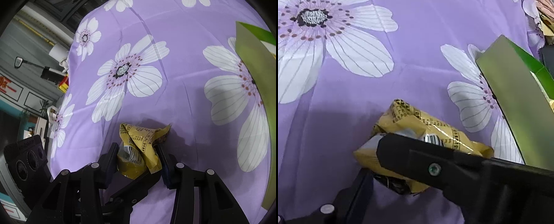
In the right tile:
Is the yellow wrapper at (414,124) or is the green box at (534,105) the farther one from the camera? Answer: green box
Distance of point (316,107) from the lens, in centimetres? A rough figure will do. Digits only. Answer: 13
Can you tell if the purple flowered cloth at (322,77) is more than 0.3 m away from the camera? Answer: no
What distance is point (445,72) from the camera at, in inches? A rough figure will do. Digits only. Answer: 10
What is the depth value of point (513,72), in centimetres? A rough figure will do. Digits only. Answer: 25
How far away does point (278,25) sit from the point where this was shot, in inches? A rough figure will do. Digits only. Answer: 6
